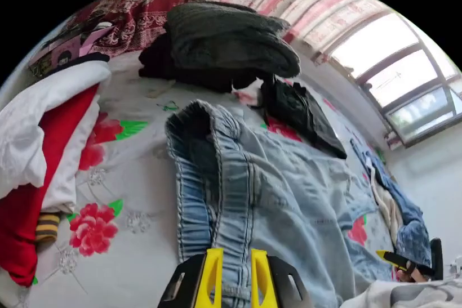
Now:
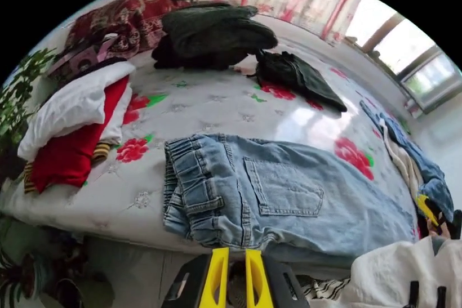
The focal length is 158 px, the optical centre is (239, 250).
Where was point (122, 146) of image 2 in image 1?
[77, 217]
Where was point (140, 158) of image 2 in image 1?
[106, 250]
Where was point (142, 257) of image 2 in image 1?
hidden
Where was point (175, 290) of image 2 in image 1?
on the gripper
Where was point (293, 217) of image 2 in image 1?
out of view
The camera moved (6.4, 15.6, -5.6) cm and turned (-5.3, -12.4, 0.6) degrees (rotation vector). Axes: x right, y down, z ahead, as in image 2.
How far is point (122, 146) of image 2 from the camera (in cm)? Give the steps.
In image 1: (77, 217)
Lens distortion: too large to triangulate
Depth by eye ≈ 22.6 cm
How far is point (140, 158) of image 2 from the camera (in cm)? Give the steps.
In image 1: (106, 250)
Lens distortion: too large to triangulate
Depth by eye ≈ 23.0 cm
